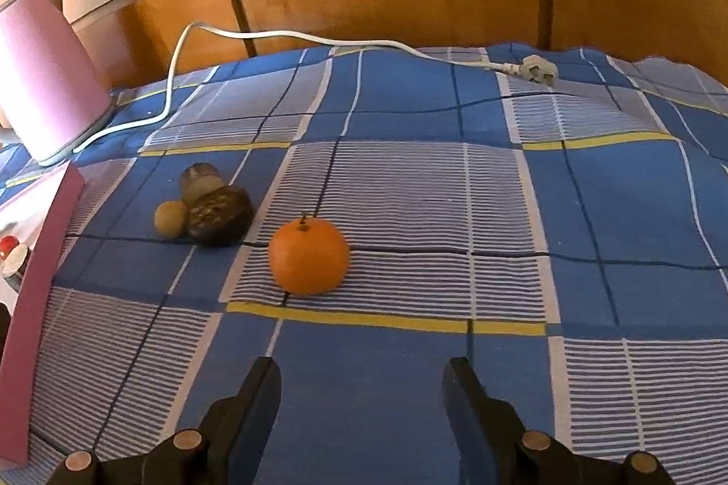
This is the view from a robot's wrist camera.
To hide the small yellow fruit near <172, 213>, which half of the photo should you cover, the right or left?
left
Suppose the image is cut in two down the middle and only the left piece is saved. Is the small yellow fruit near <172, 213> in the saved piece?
yes
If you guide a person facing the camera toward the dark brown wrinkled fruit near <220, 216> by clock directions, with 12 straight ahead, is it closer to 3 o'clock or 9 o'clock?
3 o'clock
